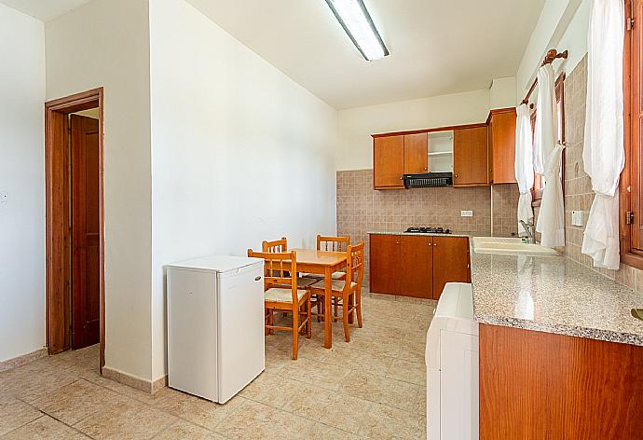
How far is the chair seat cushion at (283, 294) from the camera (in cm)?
293.0
